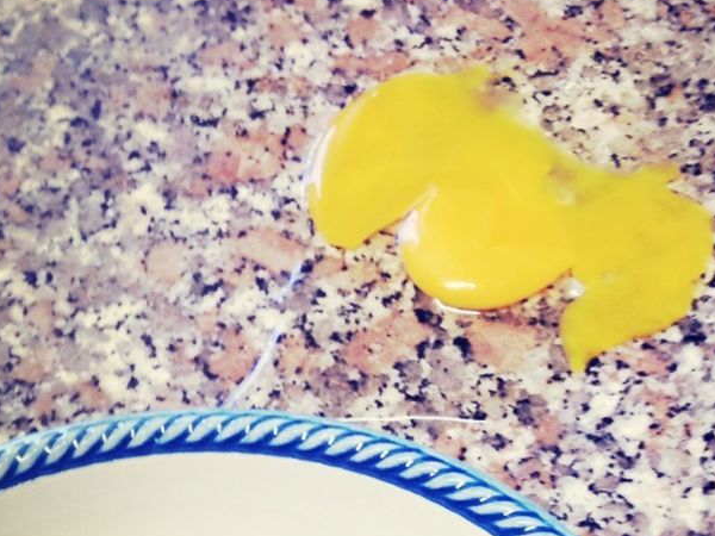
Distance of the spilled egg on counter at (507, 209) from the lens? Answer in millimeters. 351 mm
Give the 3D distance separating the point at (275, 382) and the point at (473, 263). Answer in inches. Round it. 2 in
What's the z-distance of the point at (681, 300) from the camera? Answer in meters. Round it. 0.34 m
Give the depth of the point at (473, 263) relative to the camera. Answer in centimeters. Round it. 34 cm
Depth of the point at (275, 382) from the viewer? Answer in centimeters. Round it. 34 cm
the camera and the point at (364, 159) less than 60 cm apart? Yes
